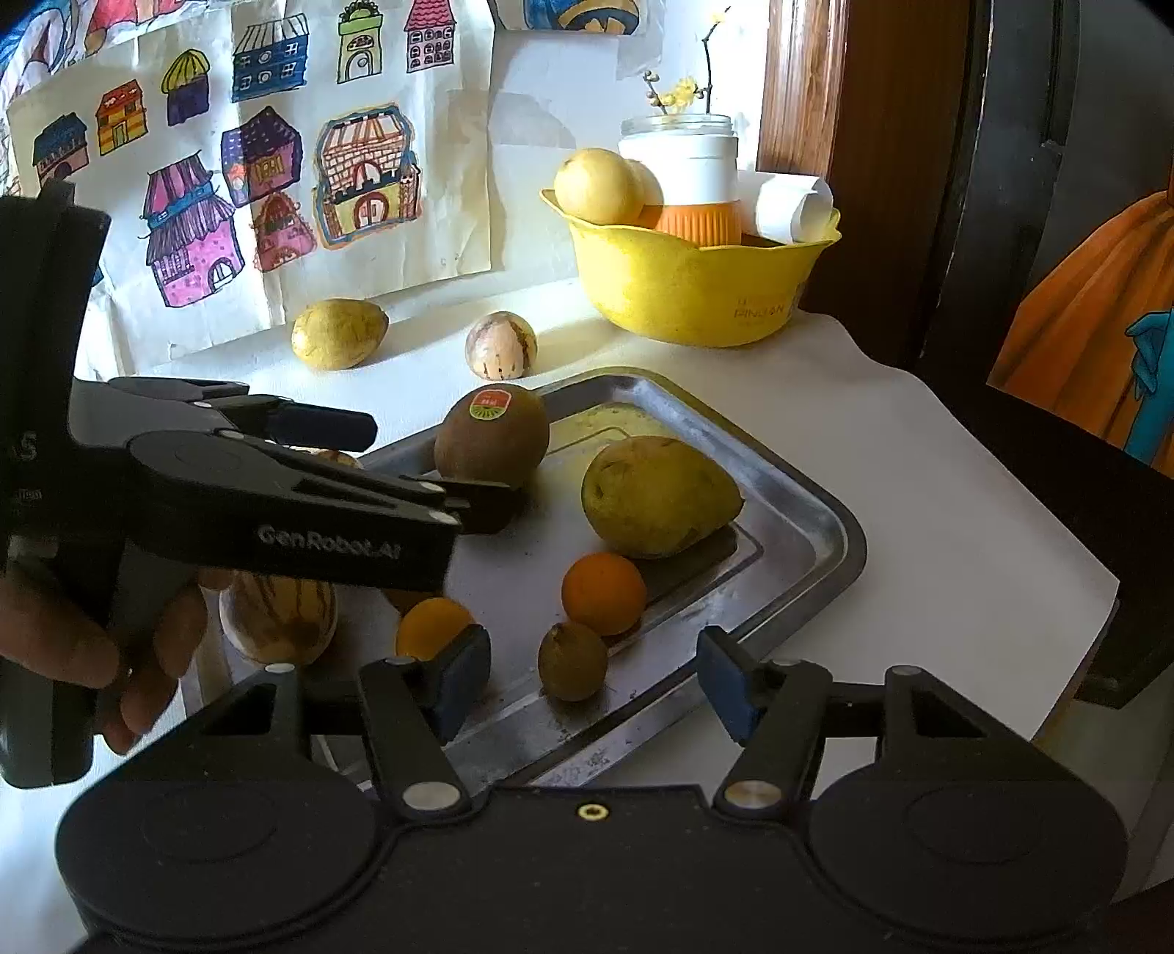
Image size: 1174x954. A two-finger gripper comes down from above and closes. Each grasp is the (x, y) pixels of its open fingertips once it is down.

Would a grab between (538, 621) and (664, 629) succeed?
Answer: Yes

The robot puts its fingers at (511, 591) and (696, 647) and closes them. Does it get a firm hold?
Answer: Yes

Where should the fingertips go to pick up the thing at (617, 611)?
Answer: [[536, 619], [651, 655]]

